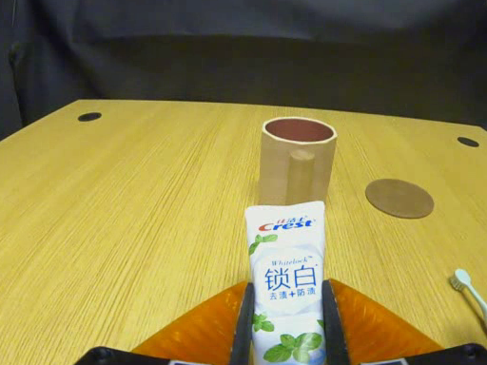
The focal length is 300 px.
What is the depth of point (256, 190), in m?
0.36
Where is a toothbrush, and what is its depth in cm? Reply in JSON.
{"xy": [459, 278], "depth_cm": 22.4}
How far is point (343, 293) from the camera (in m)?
0.13
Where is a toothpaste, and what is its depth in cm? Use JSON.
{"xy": [286, 236], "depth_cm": 13.5}
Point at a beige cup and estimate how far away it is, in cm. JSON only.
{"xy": [303, 186], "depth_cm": 28.3}
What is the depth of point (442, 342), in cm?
17.5
